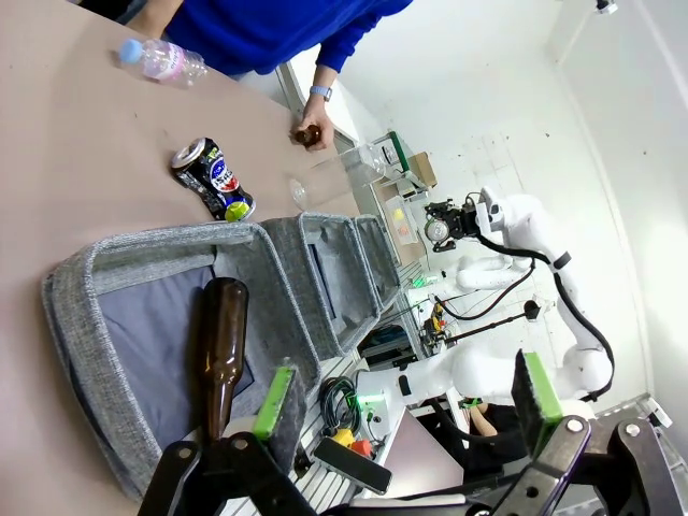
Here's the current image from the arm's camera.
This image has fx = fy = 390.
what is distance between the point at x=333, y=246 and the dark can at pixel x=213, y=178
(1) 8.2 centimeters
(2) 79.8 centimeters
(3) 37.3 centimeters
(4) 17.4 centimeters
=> (3) 37.3 centimeters
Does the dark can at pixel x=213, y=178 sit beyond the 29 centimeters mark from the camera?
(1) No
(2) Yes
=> (2) Yes
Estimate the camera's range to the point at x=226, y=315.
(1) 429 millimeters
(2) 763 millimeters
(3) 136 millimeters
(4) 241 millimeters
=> (1) 429 millimeters
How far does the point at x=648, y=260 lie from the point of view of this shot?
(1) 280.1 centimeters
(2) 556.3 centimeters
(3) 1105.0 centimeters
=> (1) 280.1 centimeters
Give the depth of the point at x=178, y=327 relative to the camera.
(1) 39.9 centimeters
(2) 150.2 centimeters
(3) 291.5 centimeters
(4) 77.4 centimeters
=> (1) 39.9 centimeters
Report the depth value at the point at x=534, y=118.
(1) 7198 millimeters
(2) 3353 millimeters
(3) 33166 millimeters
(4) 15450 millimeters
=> (2) 3353 millimeters
